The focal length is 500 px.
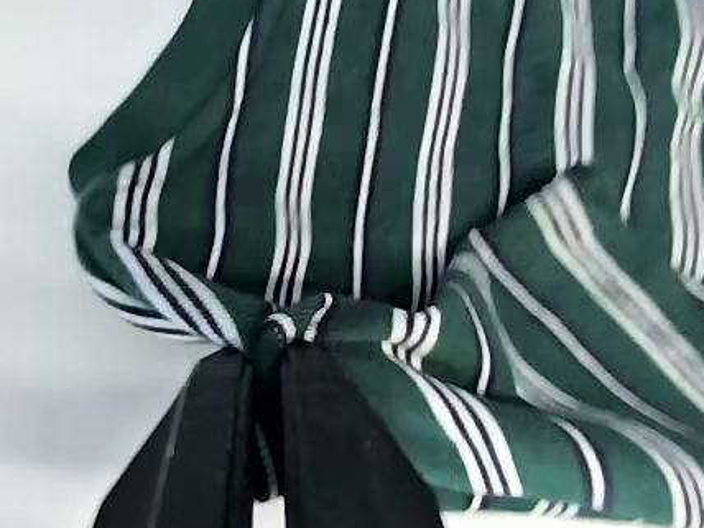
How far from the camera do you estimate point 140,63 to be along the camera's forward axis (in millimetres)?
142

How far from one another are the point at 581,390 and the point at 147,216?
0.120m

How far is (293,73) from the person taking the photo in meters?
0.141

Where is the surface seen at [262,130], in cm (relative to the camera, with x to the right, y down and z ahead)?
(-2.4, -3.6, 13.4)

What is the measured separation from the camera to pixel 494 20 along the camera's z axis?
0.542 ft

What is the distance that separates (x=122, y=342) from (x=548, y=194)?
122 mm

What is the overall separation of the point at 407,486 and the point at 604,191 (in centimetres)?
12.2

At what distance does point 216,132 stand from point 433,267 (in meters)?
0.069

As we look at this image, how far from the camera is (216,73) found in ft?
0.441

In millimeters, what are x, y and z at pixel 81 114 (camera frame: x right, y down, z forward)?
(-76, -42, 135)

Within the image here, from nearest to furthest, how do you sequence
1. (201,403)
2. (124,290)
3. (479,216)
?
1. (201,403)
2. (124,290)
3. (479,216)

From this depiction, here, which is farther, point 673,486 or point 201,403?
point 673,486

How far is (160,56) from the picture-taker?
0.135 meters

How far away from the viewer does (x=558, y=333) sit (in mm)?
141

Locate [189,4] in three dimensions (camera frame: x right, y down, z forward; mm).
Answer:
(-49, -79, 151)

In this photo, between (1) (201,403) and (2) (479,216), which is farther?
(2) (479,216)

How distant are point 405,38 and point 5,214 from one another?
12.4cm

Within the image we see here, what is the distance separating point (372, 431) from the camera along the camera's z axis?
0.069 meters

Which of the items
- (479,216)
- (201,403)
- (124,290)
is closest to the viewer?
(201,403)

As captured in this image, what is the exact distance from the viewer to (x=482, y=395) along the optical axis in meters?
0.129

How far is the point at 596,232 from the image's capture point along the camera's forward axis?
5.83 inches

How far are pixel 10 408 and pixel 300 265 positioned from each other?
0.263 feet
